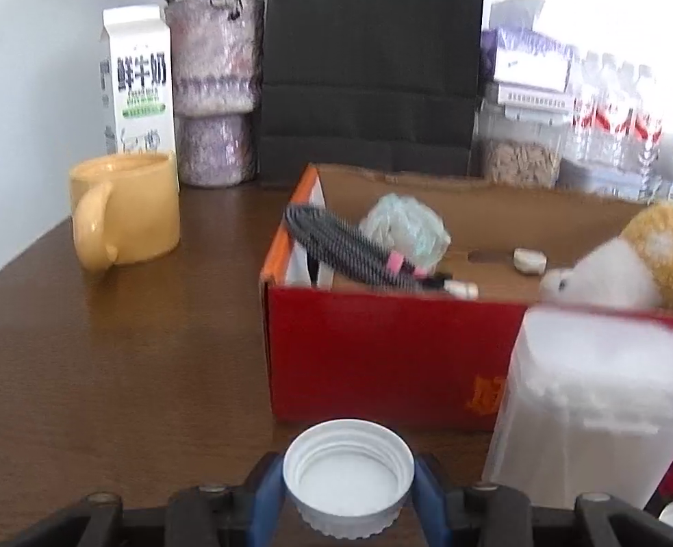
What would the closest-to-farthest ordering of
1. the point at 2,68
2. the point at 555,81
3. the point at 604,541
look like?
the point at 604,541, the point at 555,81, the point at 2,68

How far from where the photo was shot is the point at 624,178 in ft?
1.95

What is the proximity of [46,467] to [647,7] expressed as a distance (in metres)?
0.89

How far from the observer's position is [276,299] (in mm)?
198

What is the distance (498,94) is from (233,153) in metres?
0.33

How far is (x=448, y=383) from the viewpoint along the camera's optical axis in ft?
0.69

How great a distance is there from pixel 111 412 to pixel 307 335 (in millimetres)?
112

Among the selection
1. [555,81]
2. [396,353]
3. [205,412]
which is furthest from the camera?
[555,81]

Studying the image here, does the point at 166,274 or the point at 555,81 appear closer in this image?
the point at 166,274

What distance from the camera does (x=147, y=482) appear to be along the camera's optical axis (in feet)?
0.62

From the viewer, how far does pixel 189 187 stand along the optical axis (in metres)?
0.63

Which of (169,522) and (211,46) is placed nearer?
(169,522)

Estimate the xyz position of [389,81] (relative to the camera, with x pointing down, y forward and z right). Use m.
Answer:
(-0.229, 0.576, 0.060)

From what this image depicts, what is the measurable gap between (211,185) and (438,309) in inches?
19.47

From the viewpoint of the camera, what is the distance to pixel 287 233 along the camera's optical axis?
0.809ft

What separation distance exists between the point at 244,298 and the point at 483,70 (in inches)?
16.32

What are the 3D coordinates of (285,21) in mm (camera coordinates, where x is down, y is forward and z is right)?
(-301, 554, -61)

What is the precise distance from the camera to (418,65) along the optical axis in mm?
565

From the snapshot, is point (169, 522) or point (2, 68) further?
point (2, 68)

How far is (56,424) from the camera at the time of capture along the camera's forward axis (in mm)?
219

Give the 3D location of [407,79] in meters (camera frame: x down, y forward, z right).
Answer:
(-0.232, 0.574, 0.082)

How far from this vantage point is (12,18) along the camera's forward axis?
61.9 cm

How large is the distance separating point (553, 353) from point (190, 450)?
156 mm
